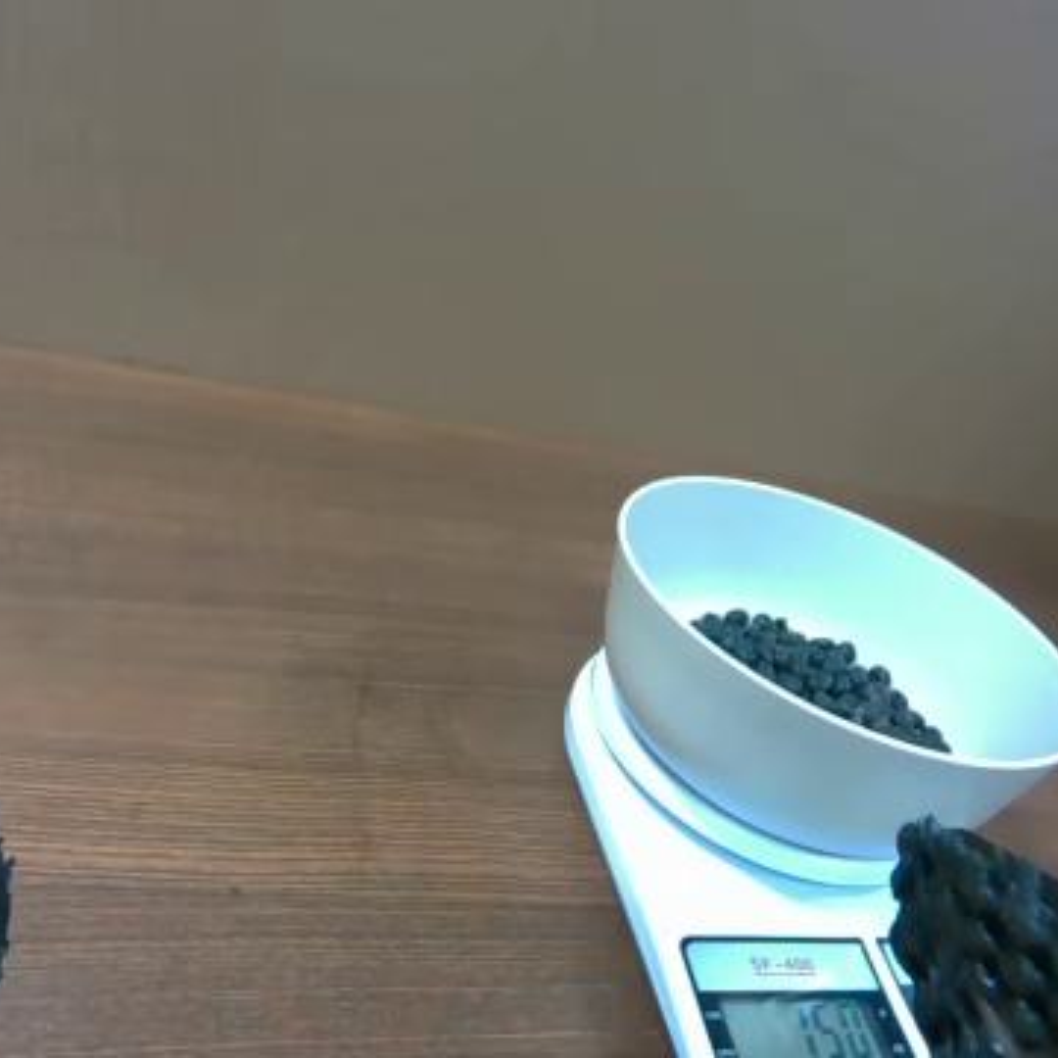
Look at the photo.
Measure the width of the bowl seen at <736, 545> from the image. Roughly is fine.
0.14 m

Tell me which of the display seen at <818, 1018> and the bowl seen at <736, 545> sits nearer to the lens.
The display

